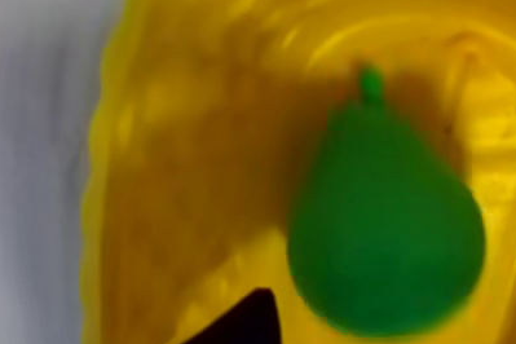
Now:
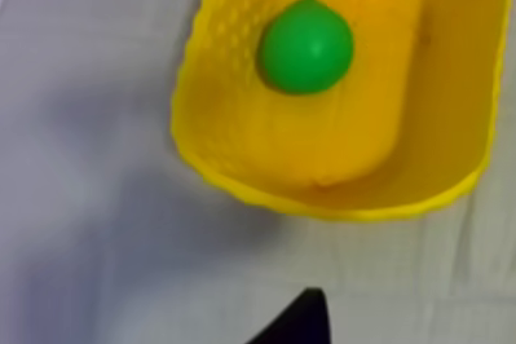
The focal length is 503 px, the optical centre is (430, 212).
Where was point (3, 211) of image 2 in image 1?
out of view
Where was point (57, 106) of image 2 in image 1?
out of view
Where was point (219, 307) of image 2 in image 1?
out of view
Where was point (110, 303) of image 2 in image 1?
out of view
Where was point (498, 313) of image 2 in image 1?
out of view
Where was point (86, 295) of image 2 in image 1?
out of view
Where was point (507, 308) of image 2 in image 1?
out of view
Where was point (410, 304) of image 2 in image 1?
out of view
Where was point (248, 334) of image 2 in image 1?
out of view
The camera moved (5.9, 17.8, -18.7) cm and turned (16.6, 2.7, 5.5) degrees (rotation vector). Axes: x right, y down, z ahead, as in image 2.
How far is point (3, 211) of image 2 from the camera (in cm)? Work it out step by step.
In image 1: out of view, so can't triangulate
Estimated depth ≈ 32.7 cm
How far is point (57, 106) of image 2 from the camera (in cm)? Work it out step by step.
In image 1: out of view, so can't triangulate
Estimated depth ≈ 34.2 cm
